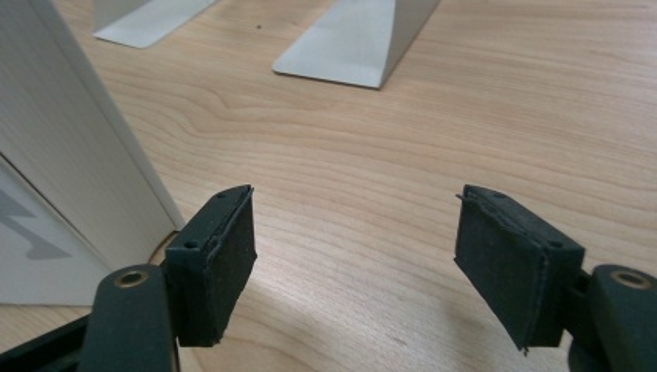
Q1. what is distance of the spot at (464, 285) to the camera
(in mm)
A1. 119

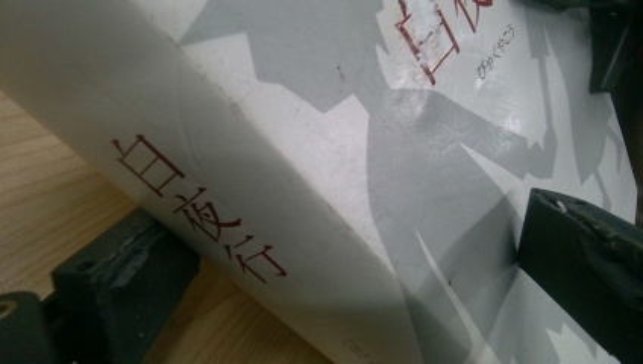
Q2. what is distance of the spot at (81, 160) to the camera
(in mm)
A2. 113

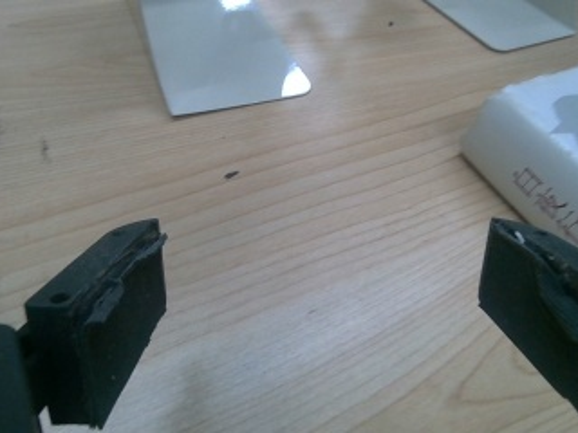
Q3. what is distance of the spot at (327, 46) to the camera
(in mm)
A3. 260

